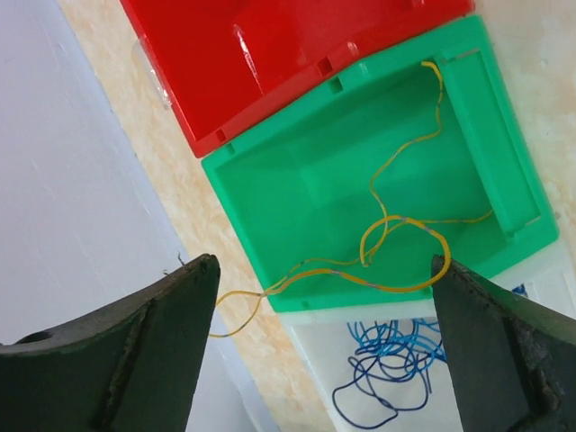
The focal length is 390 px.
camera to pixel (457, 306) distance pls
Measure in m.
0.115 metres
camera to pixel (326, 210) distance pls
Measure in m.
0.316 metres
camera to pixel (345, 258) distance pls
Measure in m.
0.291 metres
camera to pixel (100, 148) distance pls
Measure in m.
0.481 metres
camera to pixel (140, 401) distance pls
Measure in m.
0.090 metres
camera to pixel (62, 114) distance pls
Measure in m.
0.462 metres
